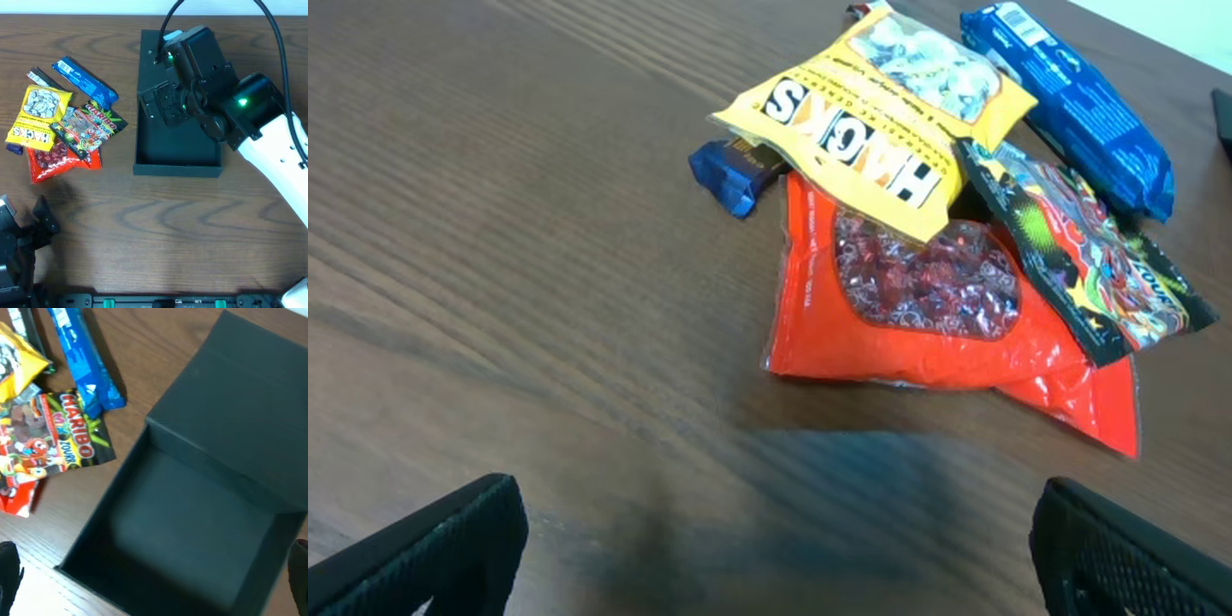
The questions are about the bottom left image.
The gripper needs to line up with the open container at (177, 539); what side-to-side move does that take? right 3.4 cm
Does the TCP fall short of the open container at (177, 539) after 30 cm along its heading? no
